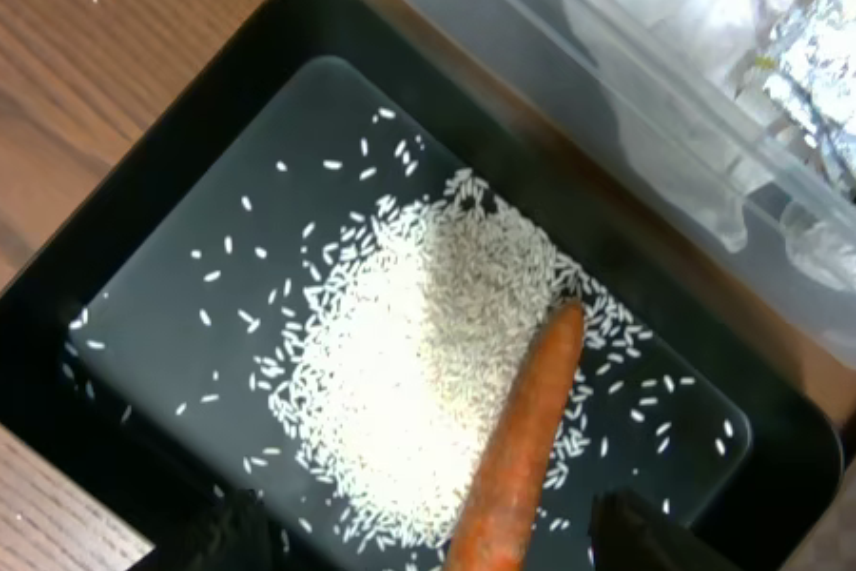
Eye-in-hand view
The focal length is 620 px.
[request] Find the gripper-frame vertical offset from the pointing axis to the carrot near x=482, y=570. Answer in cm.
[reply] Down: 11.5 cm.
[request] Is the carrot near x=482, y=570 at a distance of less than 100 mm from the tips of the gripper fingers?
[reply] No.
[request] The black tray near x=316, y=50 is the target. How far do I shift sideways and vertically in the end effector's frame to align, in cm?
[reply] Left: 4.3 cm, up: 5.4 cm.
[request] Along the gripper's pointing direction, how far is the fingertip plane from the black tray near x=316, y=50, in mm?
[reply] 192 mm.
